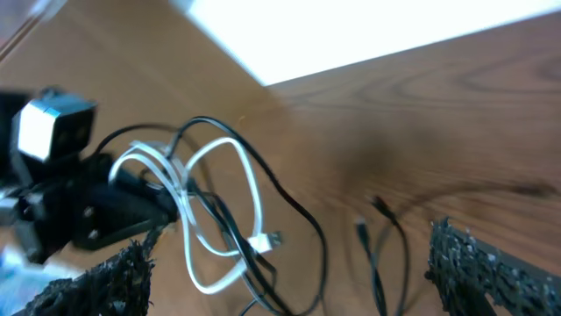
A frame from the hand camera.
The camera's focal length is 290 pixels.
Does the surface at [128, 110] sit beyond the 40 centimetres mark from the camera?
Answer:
Yep
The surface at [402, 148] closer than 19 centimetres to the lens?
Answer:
Nope
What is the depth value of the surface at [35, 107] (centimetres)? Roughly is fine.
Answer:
Its depth is about 20 centimetres.
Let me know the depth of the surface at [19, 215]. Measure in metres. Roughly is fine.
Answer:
It's 0.20 metres away.
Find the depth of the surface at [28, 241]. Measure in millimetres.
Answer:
The camera is 209 millimetres from the surface at [28, 241].
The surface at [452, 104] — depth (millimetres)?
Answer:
The depth is 396 millimetres.
